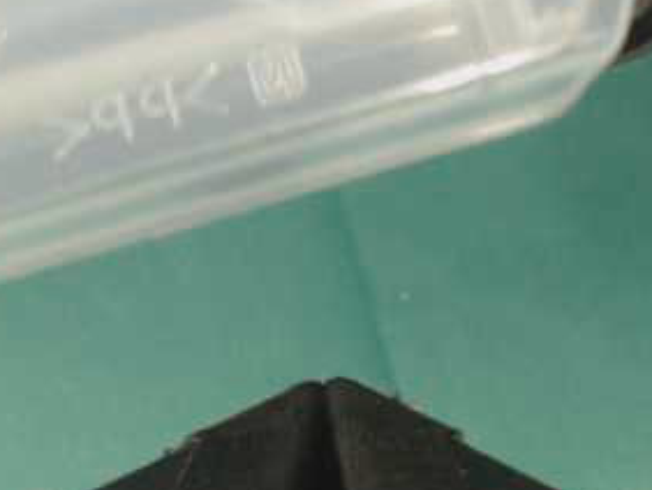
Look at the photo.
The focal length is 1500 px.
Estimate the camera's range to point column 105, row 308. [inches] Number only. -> 10.9
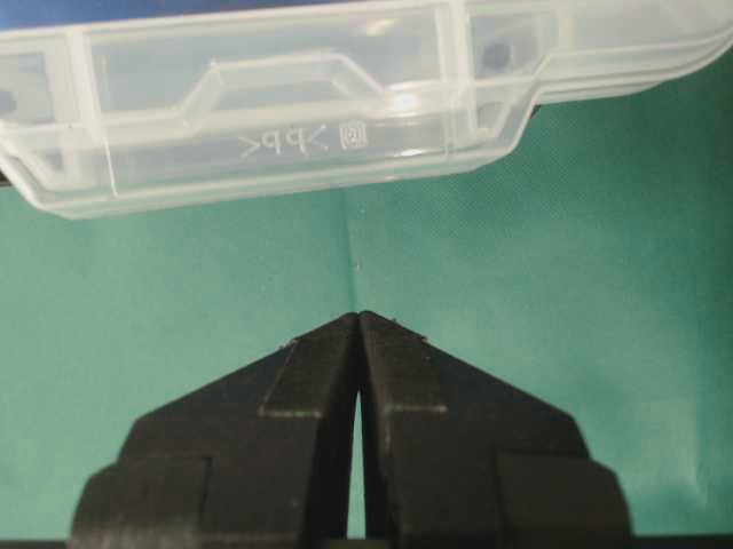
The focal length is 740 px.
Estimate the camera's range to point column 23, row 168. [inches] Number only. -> 5.2
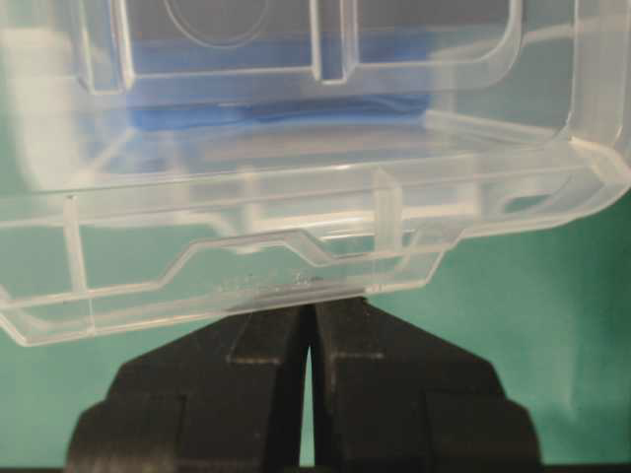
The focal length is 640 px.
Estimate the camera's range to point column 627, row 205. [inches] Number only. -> 14.9
